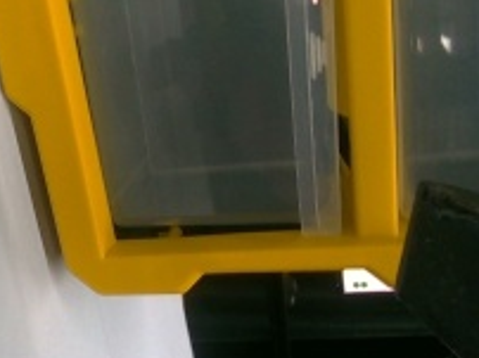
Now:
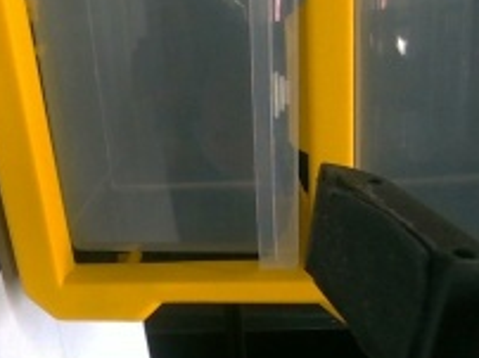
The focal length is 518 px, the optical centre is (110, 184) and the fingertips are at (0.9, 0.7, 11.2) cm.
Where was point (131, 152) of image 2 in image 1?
[169, 131]
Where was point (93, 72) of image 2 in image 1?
[130, 57]
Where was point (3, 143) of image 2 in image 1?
[44, 120]
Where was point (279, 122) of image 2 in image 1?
[317, 84]
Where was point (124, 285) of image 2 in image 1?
[166, 257]
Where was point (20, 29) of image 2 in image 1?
[59, 9]
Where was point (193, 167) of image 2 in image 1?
[231, 150]
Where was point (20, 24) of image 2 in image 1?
[59, 4]
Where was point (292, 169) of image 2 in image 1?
[332, 142]
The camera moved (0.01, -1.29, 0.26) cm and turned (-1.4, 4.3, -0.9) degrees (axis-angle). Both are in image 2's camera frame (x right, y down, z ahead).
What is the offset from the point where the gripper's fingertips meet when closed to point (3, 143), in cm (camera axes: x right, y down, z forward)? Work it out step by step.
Match in image 1: (44, 120)
Lens distortion: small
Without the rotation = (44, 120) rotated by (1.4, -4.3, 0.9) degrees = (5, 105)
Parallax in y = 105 - 143 = -38 px
Pixels from centre = 105 - 184 = -79 px
Depth = (focal length * move down - pixels from centre * move ahead) / parallax = (518 * (-1.29) - (-79) * 0.26) / (-38) = (-668.22 - (-20.54)) / (-38) = -647.68 / (-38) = 17.0 cm
Right of the camera = (x - centre x) * depth / focal length = (3 - 110) * 17.0 / 518 = -3.5 cm
Down from the camera = (y - centre y) * depth / focal length = (143 - 184) * 17.0 / 518 = -1.3 cm
From the fingertips = (right, down, depth) - fingertips = (-3.5, -1.3, 17.0) - (0.9, 0.7, 11.2) = (-4.4, -2.0, 5.8) cm
Would closing now pinch that exact spot? no
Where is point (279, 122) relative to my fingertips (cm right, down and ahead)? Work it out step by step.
Match in image 1: (317, 84)
Lens distortion: small
Without the rotation = (317, 84) rotated by (1.4, -4.3, 0.9) degrees = (276, 77)
Parallax in y = 77 - 122 = -45 px
Pixels from centre = 77 - 184 = -107 px
Depth = (focal length * move down - pixels from centre * move ahead) / parallax = (518 * (-1.29) - (-107) * 0.26) / (-45) = (-668.22 - (-27.82)) / (-45) = -640.4 / (-45) = 14.2 cm
Right of the camera = (x - centre x) * depth / focal length = (279 - 110) * 14.2 / 518 = 4.6 cm
Down from the camera = (y - centre y) * depth / focal length = (122 - 184) * 14.2 / 518 = -1.7 cm
From the fingertips = (right, down, depth) - fingertips = (4.6, -1.7, 14.2) - (0.9, 0.7, 11.2) = (3.7, -2.4, 3.0) cm
Would closing now pinch that exact spot? no
